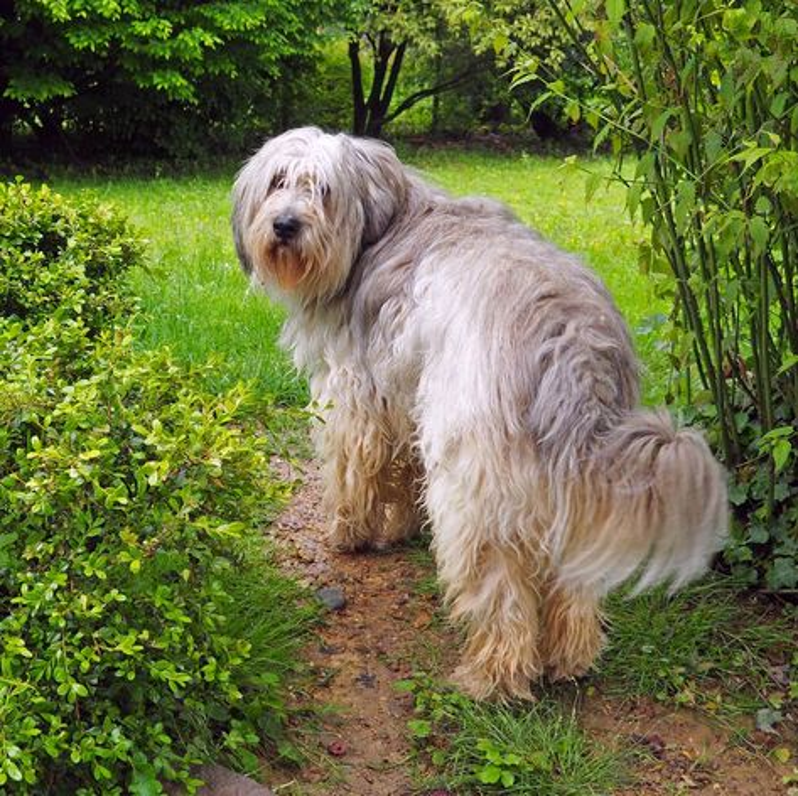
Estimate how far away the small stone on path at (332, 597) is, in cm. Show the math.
Endpoints: (316, 598), (346, 598)
Physical size ≈ 11.2 cm
Size in pixels = 346 - 316 = 30 px
Focal length ≈ 1120 px
Distance from the camera = focal length × physical size / size in pixels = 1120 × 11.2 / 30 = 418.1 cm
